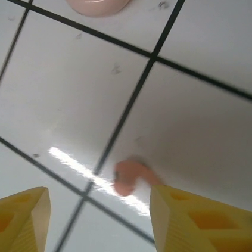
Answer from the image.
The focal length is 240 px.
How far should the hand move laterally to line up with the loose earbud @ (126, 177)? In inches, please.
right by 0.7 in
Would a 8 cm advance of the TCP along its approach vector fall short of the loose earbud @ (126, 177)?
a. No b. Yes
a
